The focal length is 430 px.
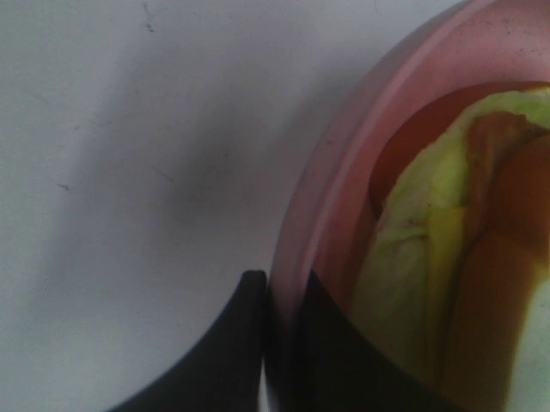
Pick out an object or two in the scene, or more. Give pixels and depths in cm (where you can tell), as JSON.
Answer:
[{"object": "round pink plate", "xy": [362, 146]}, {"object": "sandwich", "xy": [447, 258], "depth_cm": 12.1}]

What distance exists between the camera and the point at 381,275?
125 mm

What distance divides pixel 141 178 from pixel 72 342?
0.258ft

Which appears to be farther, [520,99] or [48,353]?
[48,353]

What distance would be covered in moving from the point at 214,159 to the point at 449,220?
0.416 ft

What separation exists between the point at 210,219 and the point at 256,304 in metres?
0.127

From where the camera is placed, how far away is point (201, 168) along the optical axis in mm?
214

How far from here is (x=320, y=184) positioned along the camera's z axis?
3.89 inches

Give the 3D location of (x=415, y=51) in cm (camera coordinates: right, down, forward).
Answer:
(3.4, -3.3, 10.3)

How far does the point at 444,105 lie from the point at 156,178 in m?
0.132

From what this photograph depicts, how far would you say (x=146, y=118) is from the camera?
20.0 centimetres

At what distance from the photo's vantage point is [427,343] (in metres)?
0.123

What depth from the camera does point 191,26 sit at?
0.207 metres

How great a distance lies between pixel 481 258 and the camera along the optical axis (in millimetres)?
118

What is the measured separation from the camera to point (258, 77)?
8.85 inches

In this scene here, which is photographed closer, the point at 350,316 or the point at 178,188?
the point at 350,316

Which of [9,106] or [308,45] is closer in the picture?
[9,106]

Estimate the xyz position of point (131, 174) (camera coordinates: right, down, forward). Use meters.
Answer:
(-0.066, -0.007, 0.199)
